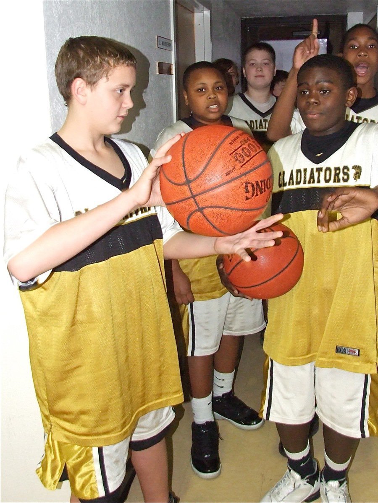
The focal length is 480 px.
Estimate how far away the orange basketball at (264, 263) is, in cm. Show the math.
Edge pixels: (235, 288), (300, 243)
Actual span ~ 27.9 cm
Apparent span = sqrt((300 - 235)**2 + (288 - 243)**2) = 79 px
Depth = focal length * actual span / apparent span = 480 * 27.9 / 79 = 169.5 cm
